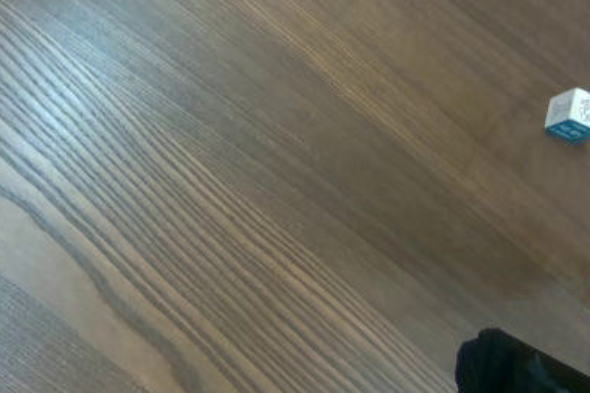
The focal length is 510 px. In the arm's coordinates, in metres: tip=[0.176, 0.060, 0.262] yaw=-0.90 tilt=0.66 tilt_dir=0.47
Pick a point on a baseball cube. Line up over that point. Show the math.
Baseball cube: pixel (576, 107)
Going straight down, the gripper lands at: (170, 294)
Offset right in the image: about 0.331 m
Offset up in the image: about 0.151 m
Image right, in the arm's axes = (cos(yaw), sin(yaw)) = (cos(-0.90), sin(-0.90)) = (0.622, -0.783)
Image up, in the arm's axes = (-sin(yaw), cos(yaw)) = (0.783, 0.622)
Move = offset right * image right + offset up * image up = 0.331 * (0.622, -0.783) + 0.151 * (0.783, 0.622) = (0.324, -0.165) m
Goal = tip + move = (0.176, 0.060) + (0.324, -0.165) = (0.500, -0.105) m
Distance to move = sqrt(0.324^2 + (-0.165)^2) = 0.364 m
Lined up to begin with (within 0.02 m)? 0.364 >= 0.02, so no
